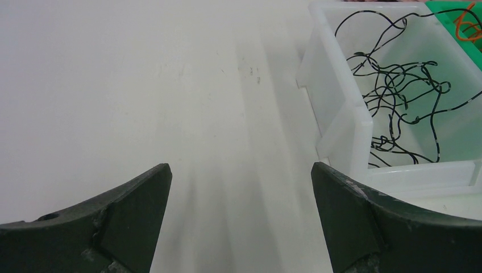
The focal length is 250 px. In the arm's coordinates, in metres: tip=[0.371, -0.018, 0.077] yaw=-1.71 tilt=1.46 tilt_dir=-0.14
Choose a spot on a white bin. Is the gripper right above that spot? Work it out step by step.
White bin: pixel (449, 177)
Going straight down, the gripper lands at: (239, 204)
Error right in the image ≈ 0.164 m
Error up in the image ≈ 0.011 m
Image right, in the arm's axes = (cos(yaw), sin(yaw)) = (cos(-1.71), sin(-1.71)) = (-0.139, -0.990)
Image up, in the arm's axes = (-sin(yaw), cos(yaw)) = (0.990, -0.139)
Move = error right · image right + error up · image up = 0.164 · (-0.139, -0.990) + 0.011 · (0.990, -0.139) = (-0.012, -0.164) m
New position = tip + move = (0.371, -0.018) + (-0.012, -0.164) = (0.359, -0.182) m
Distance to move = √((-0.012)² + (-0.164)²) = 0.164 m
Lined up (within 0.02 m)? 0.164 ≥ 0.02, so no
